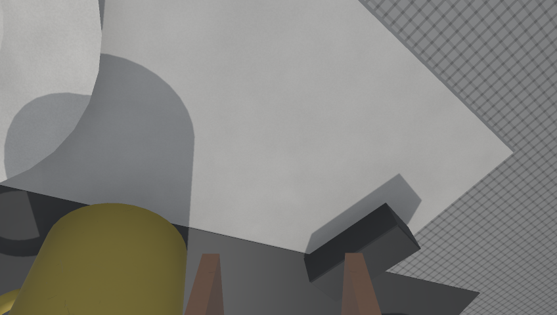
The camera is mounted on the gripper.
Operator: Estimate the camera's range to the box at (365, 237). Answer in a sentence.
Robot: From the look of it, the box at (365, 237) is 10.1 in from the camera.
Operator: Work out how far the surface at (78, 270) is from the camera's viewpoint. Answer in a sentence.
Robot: In camera coordinates, the surface at (78, 270) has a depth of 7.6 in.
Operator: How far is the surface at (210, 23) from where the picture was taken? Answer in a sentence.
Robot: Seen from the camera, the surface at (210, 23) lies at a depth of 7.5 in.
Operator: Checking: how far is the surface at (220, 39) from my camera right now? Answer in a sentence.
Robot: The surface at (220, 39) sits 7.6 in from the camera.
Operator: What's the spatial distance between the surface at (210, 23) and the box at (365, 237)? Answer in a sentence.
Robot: The direct distance between the surface at (210, 23) and the box at (365, 237) works out to 6.2 in.
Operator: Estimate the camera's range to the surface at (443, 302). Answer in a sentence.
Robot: The distance between the lens and the surface at (443, 302) is 13.1 in.
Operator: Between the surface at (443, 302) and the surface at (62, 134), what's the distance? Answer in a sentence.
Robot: Measured point to point, the surface at (443, 302) and the surface at (62, 134) are 12.0 in apart.
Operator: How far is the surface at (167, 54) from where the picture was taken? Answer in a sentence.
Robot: The surface at (167, 54) has a depth from the camera of 7.7 in.
